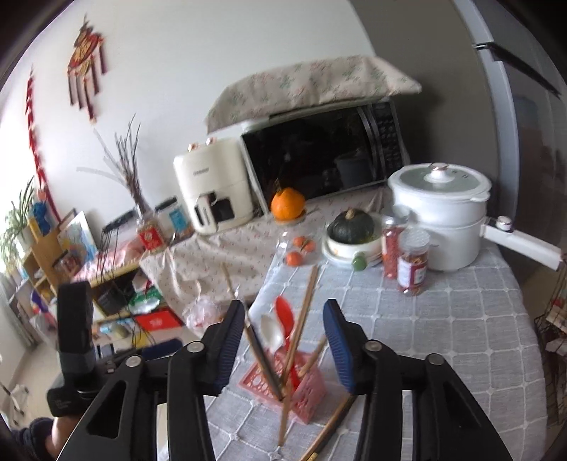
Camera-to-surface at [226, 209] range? about 654 millimetres
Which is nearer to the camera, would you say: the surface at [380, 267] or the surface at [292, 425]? the surface at [292, 425]
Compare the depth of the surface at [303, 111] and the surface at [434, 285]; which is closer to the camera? the surface at [434, 285]
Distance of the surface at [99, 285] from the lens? about 775 millimetres
